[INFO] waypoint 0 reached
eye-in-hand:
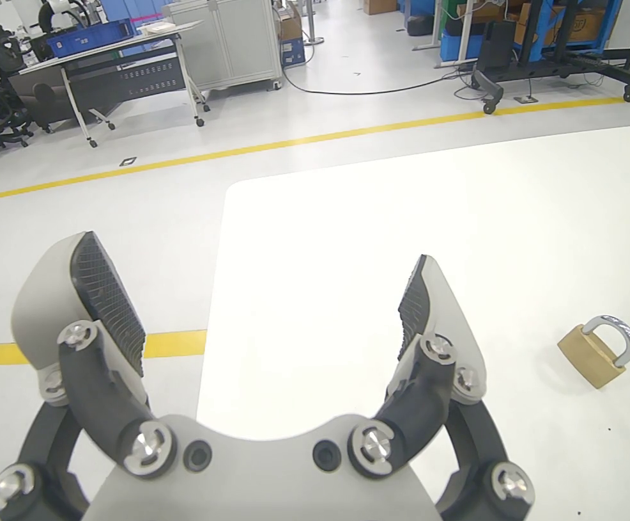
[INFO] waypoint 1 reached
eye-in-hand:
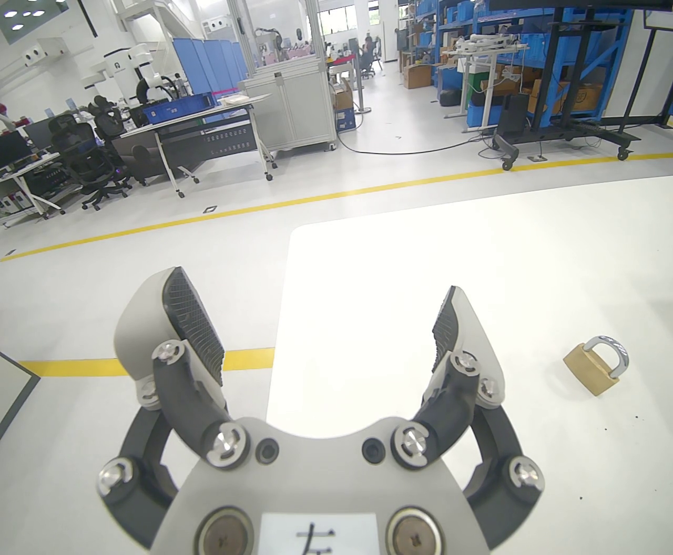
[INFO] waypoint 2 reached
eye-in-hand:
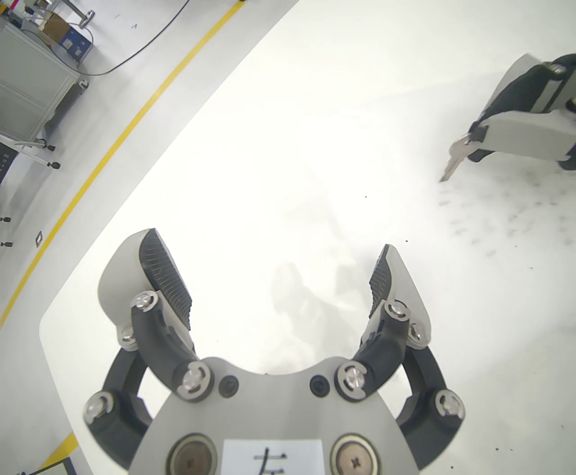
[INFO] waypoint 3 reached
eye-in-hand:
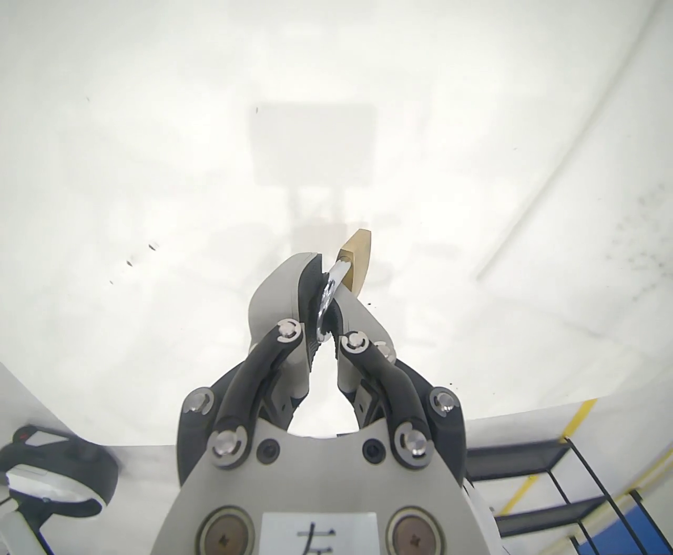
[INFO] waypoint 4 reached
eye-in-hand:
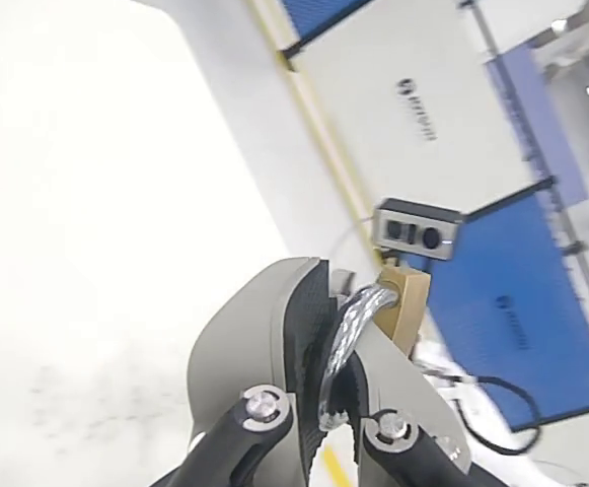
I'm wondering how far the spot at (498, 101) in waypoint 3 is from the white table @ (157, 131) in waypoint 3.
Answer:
Straight line: 0.18 meters.
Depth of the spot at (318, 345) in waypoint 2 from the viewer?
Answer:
The spot at (318, 345) in waypoint 2 sits about 0.21 meters away.
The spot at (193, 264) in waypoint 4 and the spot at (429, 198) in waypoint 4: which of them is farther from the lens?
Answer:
The spot at (429, 198) in waypoint 4 sits farther back.
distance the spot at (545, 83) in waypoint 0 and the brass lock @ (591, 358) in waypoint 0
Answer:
I'd say 2.85 meters.
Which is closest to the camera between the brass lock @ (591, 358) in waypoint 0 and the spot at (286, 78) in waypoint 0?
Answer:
The brass lock @ (591, 358) in waypoint 0 is closer.
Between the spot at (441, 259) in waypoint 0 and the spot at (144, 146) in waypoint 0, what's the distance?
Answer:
It comes to 2.71 meters.
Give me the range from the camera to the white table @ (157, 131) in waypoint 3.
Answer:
Approximately 0.13 meters.
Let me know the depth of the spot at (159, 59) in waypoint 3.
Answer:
It's about 0.11 meters away.
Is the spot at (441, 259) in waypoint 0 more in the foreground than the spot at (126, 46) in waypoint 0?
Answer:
yes
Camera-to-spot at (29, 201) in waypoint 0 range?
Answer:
1.94 meters or so.
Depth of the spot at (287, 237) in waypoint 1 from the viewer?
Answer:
It's about 1.81 meters away.
